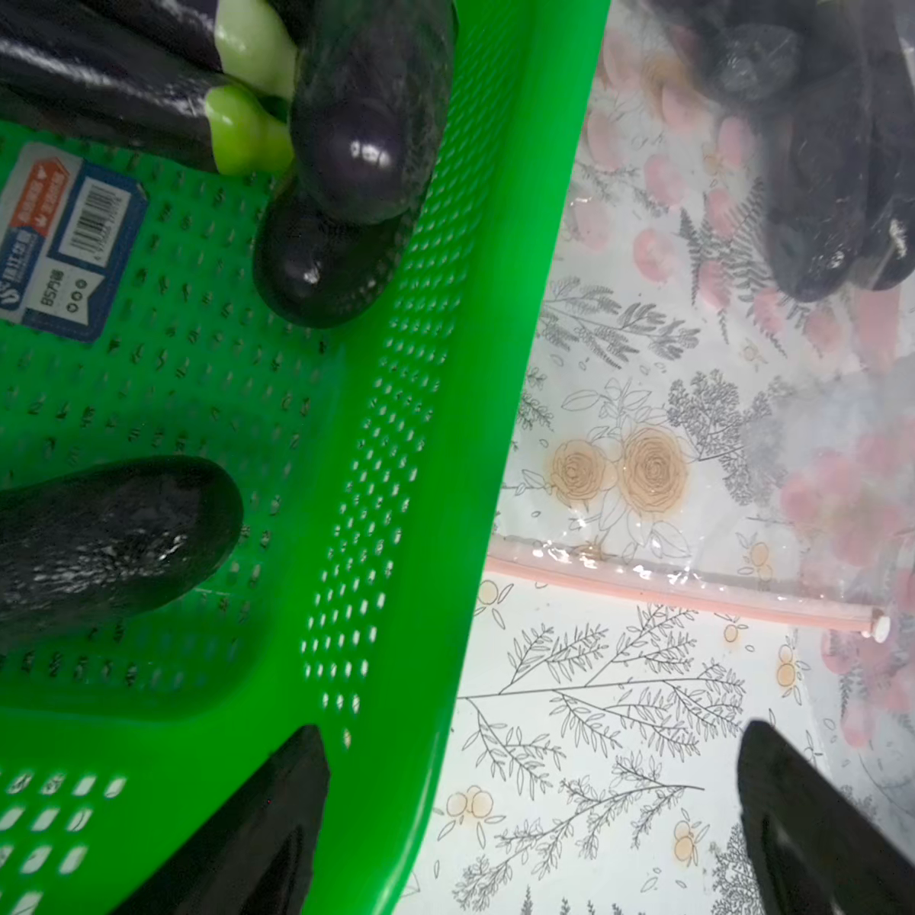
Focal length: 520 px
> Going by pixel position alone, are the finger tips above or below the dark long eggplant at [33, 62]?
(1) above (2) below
(2)
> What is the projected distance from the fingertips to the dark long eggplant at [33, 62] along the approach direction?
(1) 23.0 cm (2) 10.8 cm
(2)
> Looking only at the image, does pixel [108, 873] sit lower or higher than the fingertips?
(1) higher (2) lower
(2)
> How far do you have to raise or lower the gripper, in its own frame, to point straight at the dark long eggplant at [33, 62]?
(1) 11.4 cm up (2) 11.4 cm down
(1)
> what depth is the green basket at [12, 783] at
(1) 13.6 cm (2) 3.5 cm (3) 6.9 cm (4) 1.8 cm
(1)
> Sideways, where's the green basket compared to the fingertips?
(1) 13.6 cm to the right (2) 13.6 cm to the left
(2)
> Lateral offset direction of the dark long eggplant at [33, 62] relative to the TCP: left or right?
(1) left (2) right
(1)
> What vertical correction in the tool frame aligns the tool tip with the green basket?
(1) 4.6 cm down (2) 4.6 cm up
(1)
